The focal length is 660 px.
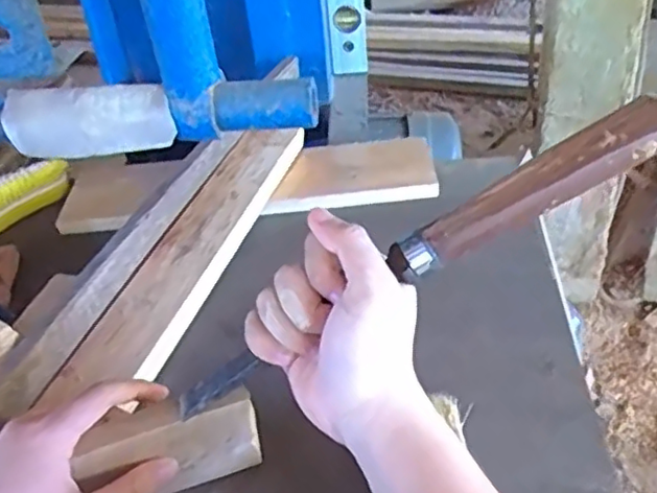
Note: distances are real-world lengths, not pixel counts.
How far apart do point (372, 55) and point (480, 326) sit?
5.805 feet

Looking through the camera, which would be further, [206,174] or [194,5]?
[206,174]

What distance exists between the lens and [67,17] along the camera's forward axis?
7.263ft

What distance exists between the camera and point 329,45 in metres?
0.880

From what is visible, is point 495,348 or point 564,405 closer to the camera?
point 564,405

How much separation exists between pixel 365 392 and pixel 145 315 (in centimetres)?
25.2

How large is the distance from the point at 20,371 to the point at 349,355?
0.258 m

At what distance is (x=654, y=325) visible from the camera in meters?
1.427

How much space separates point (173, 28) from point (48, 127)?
100mm

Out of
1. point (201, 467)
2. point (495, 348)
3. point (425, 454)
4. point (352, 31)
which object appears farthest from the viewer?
point (352, 31)

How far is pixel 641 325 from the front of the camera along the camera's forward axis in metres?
1.422

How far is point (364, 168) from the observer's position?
0.706 metres

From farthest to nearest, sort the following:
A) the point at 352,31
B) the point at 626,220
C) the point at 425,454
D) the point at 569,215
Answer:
the point at 626,220
the point at 569,215
the point at 352,31
the point at 425,454

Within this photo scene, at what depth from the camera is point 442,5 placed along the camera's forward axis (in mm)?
2474

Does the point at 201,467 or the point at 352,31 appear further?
the point at 352,31

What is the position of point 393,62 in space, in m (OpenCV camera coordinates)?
(0.214, -0.609, 2.178)

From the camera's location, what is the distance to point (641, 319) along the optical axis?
1.431 metres

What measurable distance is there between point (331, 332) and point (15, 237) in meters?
0.492

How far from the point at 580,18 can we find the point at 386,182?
54.3cm

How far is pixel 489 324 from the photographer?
0.530 meters

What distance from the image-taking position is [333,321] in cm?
35.3

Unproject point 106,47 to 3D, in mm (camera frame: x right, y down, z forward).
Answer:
(-271, -242, 801)

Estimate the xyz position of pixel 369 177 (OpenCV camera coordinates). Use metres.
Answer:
(0.043, -0.073, 0.694)
